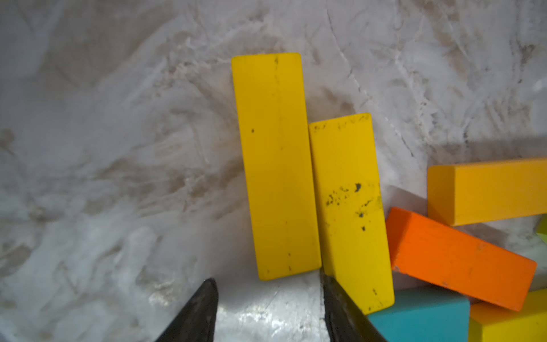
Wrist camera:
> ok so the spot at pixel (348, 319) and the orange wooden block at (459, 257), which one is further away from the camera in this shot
The orange wooden block at (459, 257).
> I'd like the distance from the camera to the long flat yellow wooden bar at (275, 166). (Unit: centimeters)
8.5 centimeters.
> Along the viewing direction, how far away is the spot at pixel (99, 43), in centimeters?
8.3 centimeters.
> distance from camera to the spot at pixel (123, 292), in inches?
3.6 inches.
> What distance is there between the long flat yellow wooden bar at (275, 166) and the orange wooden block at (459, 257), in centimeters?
10.9 centimeters.
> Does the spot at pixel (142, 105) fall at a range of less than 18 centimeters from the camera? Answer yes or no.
Yes.
